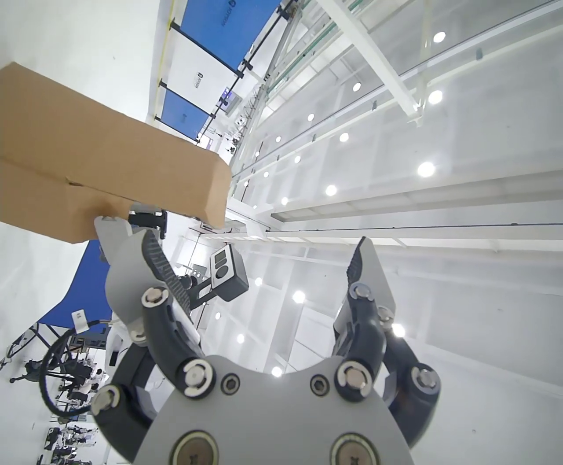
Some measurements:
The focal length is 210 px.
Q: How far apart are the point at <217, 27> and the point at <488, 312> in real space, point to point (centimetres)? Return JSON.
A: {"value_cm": 649.0}
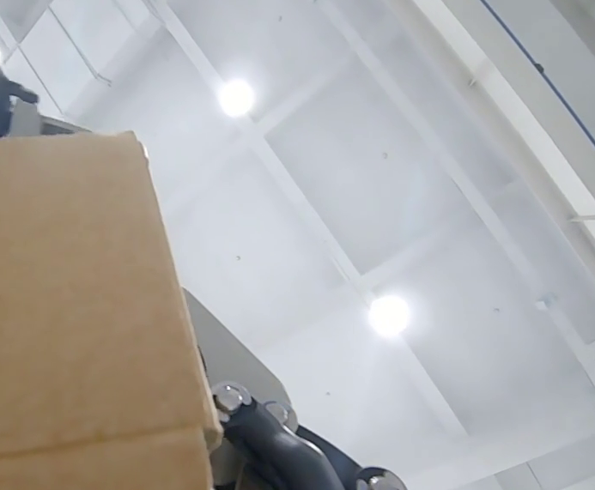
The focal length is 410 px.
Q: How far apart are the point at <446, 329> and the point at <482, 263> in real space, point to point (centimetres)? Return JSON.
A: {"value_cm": 91.1}
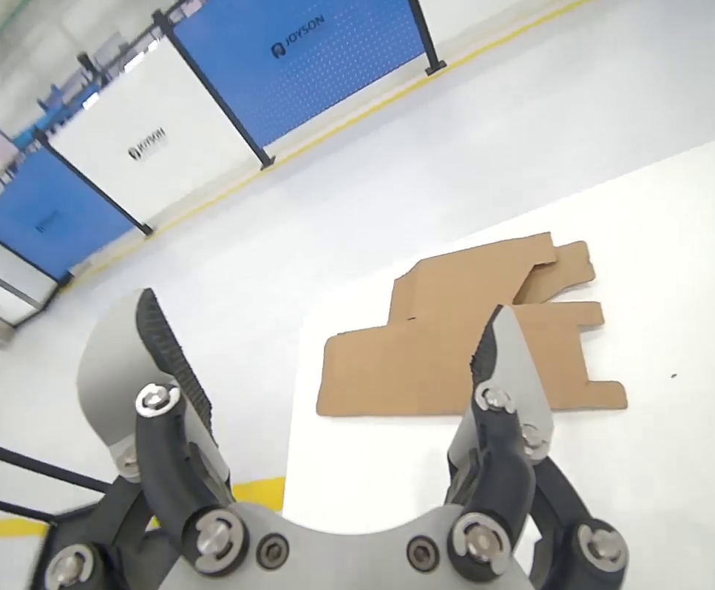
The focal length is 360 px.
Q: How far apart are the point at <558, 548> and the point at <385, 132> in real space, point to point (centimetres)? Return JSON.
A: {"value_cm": 236.2}
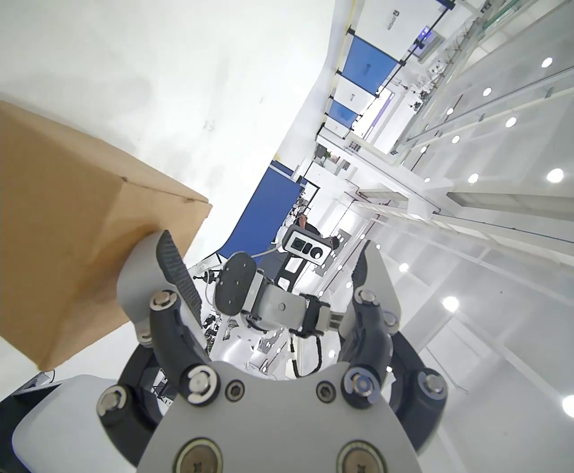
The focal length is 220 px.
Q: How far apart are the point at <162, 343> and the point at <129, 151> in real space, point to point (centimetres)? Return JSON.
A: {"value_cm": 16.3}
